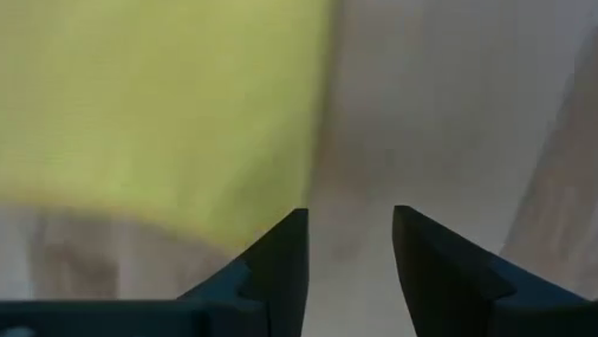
**Question:** What's the range from the camera to the surface at (18, 202)?
**Answer:** about 15.1 centimetres

**Question:** How much distance separates the camera from the surface at (205, 205)?
**Answer:** about 13.6 centimetres

**Question:** Estimate the distance between the camera and the surface at (561, 104).
**Answer:** about 10.6 centimetres

**Question:** Distance from the surface at (47, 49) to the surface at (190, 72)?
**Answer:** about 5.1 centimetres

